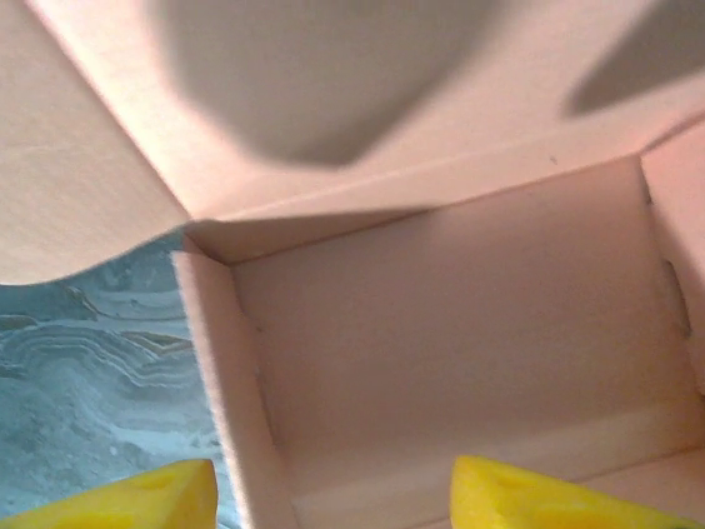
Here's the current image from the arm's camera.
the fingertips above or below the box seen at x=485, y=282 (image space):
below
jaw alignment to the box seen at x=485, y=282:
right: 5.3cm and up: 0.5cm
